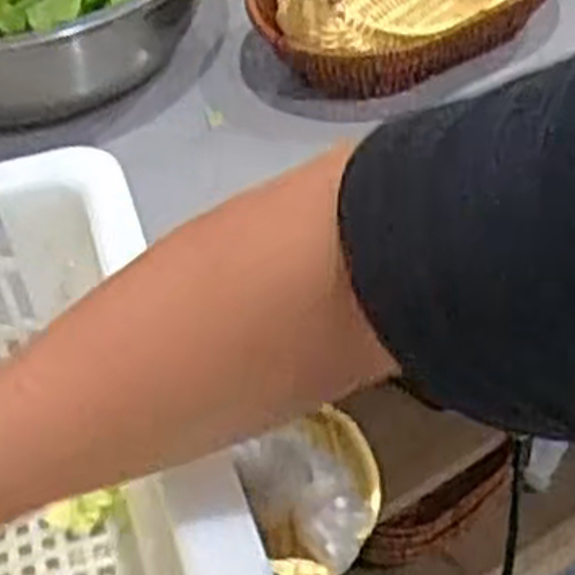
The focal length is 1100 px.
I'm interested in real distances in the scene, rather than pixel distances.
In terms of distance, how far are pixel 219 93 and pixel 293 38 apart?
7.1 centimetres

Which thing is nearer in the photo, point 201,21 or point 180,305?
point 180,305

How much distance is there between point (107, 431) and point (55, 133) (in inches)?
18.60

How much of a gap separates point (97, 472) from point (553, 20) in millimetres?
550

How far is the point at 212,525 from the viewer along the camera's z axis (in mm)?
370

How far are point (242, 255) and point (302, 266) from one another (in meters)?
0.018

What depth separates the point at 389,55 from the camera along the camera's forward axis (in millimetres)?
695

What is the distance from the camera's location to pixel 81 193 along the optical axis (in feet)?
1.696

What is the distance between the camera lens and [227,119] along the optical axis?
2.386ft

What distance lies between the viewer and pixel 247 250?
0.321 meters

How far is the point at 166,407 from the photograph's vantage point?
0.338 m

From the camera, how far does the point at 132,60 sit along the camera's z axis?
75.6 centimetres

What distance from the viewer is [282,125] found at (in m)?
0.736

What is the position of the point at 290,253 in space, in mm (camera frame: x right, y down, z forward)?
(1, -10, 316)

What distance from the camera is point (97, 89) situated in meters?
0.762

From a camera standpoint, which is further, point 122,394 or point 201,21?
point 201,21

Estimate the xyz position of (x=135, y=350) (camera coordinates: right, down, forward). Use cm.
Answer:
(-4.6, 1.9, 33.2)

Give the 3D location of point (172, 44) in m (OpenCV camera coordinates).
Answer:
(-0.081, -0.172, 0.773)

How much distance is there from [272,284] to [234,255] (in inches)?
0.57

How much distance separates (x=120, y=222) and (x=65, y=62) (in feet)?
0.834
